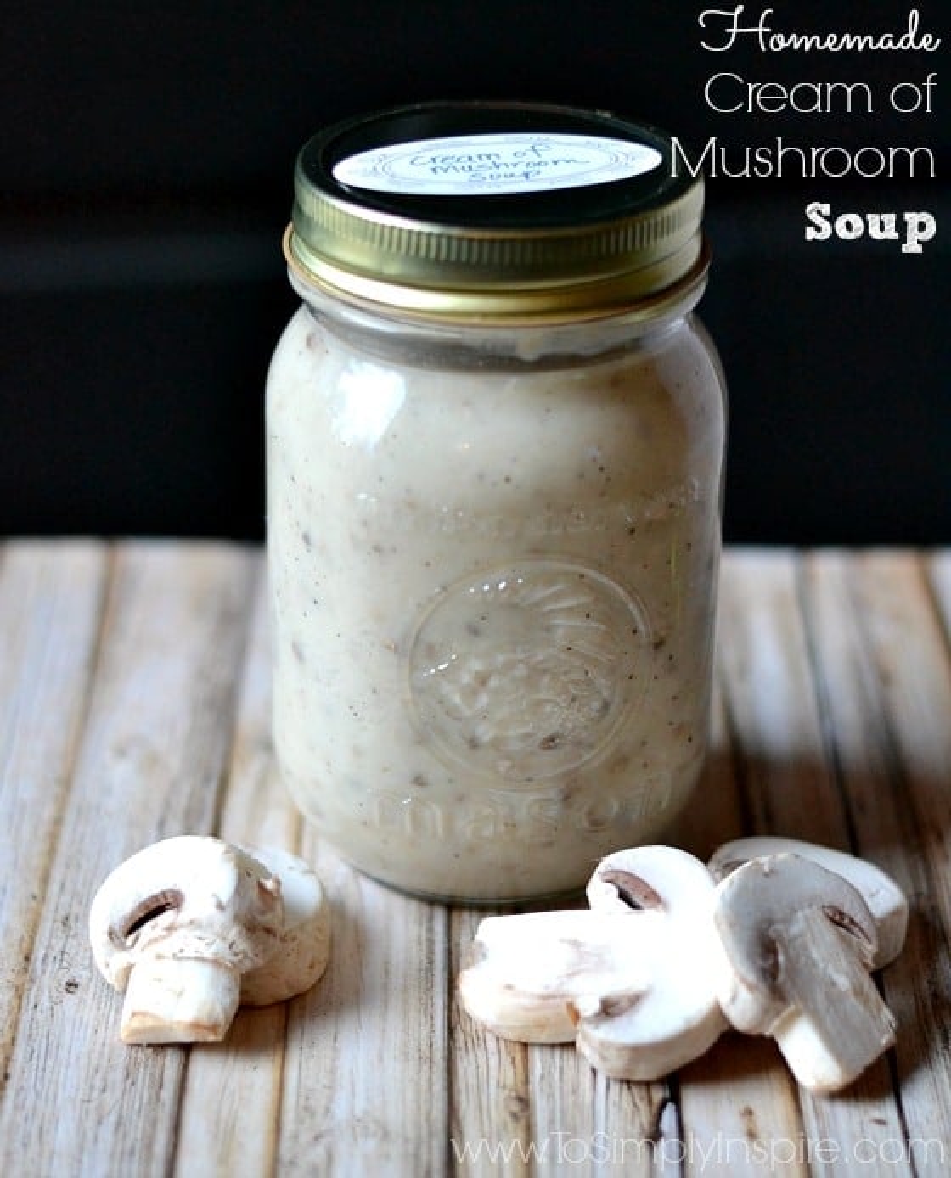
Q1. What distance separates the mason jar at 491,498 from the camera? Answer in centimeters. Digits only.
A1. 45.0

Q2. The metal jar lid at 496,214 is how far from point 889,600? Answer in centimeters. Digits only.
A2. 19.1

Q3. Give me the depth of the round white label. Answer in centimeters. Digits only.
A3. 46.9

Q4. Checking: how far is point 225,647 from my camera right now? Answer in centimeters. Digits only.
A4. 58.1

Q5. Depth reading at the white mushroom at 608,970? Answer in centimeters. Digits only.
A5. 45.5

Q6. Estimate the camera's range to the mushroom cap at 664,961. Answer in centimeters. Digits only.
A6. 45.5

